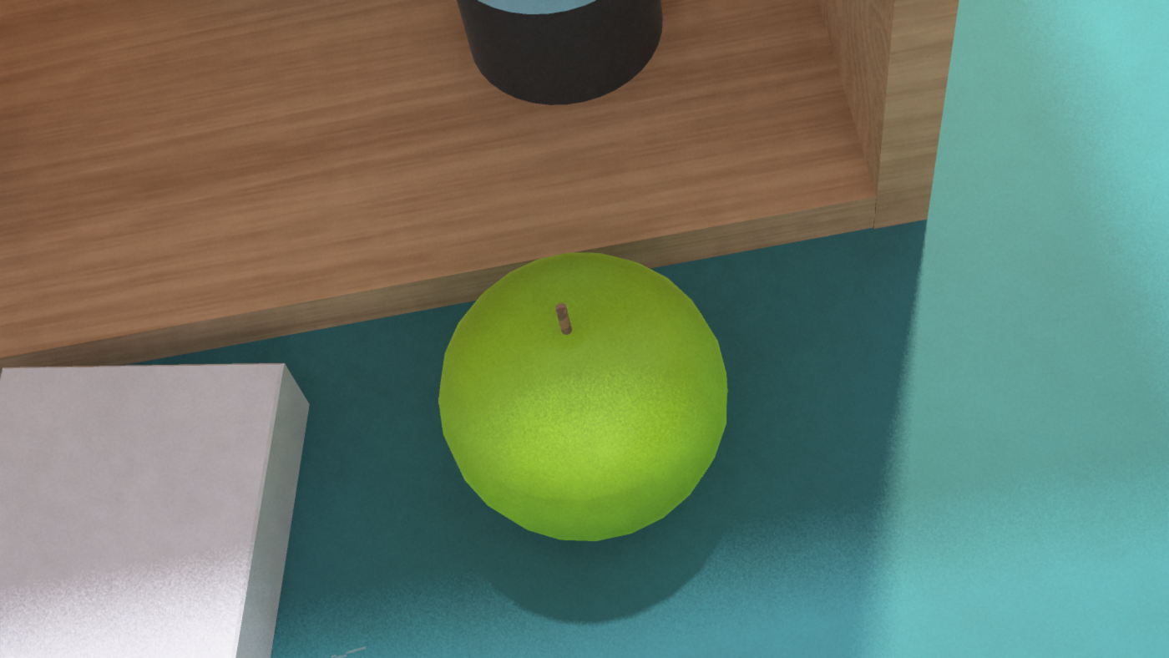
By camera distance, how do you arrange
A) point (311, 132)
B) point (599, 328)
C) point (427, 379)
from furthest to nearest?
point (311, 132) → point (427, 379) → point (599, 328)

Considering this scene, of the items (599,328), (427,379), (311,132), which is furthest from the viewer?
(311,132)

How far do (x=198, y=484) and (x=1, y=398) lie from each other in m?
0.065

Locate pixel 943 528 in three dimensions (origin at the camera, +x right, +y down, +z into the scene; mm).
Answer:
(91, 51, 380)

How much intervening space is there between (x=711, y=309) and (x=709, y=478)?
0.052 m

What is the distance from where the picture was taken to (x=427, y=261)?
42.1 centimetres

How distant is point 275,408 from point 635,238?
109mm

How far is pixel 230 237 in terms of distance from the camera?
1.421 ft

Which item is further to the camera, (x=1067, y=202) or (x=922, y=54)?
(x=1067, y=202)

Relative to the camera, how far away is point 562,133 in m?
0.438

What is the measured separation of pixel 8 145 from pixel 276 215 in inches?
3.72

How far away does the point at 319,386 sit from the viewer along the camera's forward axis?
42.3cm

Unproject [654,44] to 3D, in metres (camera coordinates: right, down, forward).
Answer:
(0.021, -0.085, 0.446)

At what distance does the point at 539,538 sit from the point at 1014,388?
132 mm

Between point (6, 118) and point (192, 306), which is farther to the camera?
point (6, 118)

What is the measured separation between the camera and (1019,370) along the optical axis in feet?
1.311

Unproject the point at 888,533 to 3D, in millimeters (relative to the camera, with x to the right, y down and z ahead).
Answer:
(78, 52, 381)

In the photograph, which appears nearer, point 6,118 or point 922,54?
point 922,54

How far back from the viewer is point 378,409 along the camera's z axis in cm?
41.7

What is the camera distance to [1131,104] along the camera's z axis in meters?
0.438

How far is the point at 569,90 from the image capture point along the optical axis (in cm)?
43.7

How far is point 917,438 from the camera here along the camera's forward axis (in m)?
0.393

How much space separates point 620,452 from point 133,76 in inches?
8.85
